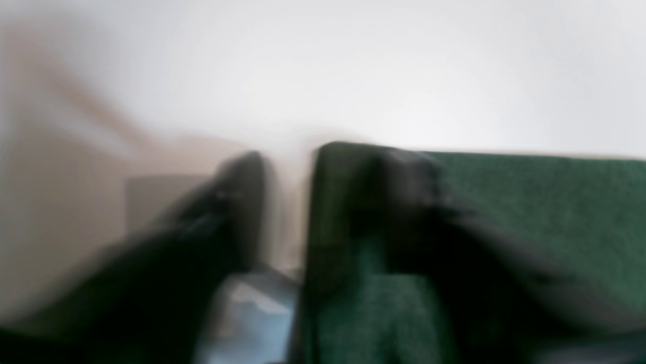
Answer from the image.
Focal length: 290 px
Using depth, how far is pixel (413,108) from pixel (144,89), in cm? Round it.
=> about 10 centimeters
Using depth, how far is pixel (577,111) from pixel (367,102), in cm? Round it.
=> about 8 centimeters
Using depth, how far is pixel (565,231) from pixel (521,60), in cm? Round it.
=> about 7 centimeters
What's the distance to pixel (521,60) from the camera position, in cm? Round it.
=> about 11 centimeters
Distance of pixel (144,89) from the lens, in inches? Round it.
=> about 4 inches
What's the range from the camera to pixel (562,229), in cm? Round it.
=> about 11 centimeters
